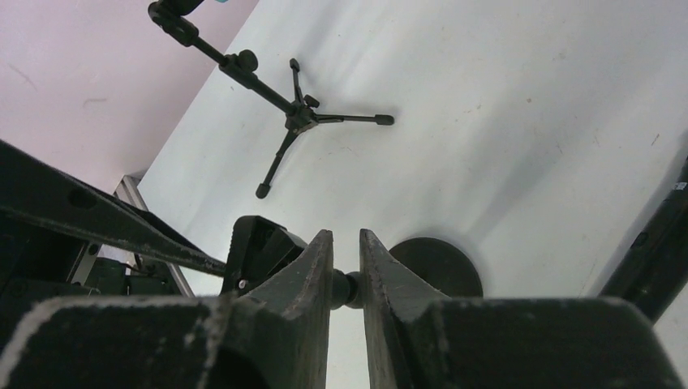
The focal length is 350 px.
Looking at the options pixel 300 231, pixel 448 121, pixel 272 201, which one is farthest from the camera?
pixel 272 201

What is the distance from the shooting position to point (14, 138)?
0.572 metres

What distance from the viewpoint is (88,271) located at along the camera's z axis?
0.179 meters

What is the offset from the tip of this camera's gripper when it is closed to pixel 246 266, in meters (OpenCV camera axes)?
(-0.045, 0.014, 0.007)

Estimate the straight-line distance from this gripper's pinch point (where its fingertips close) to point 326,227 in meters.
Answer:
0.278

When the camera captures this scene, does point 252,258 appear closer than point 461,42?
Yes

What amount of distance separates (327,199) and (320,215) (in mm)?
22

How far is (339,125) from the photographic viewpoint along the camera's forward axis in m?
0.457

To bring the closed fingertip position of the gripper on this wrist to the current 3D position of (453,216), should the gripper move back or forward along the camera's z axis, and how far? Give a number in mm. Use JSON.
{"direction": "forward", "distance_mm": 200}

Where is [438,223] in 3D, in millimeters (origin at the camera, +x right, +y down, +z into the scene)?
(93, 28, 355)

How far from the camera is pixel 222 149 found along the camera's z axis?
1.877ft

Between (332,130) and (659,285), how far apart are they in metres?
0.356

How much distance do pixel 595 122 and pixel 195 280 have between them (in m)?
0.533

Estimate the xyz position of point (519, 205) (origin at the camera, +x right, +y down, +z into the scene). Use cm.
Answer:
(15.9, 0.9, 32.1)

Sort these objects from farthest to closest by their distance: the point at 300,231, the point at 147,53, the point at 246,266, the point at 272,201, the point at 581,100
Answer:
the point at 147,53
the point at 272,201
the point at 300,231
the point at 581,100
the point at 246,266

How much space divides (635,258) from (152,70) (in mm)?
743

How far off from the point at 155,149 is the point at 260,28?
33.9 cm

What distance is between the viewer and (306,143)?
479mm

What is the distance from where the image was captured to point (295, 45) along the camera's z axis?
0.546 metres

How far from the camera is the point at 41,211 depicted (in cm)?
12.5

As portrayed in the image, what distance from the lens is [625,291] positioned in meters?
0.244

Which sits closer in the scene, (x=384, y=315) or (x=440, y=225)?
(x=384, y=315)

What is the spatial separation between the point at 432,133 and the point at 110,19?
21.83 inches

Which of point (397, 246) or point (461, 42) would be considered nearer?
point (397, 246)

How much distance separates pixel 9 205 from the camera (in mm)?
118

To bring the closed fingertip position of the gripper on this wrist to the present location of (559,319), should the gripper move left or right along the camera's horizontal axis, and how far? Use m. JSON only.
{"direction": "right", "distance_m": 0.021}

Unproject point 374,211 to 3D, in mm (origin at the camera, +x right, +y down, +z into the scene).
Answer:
(31, 18, 397)
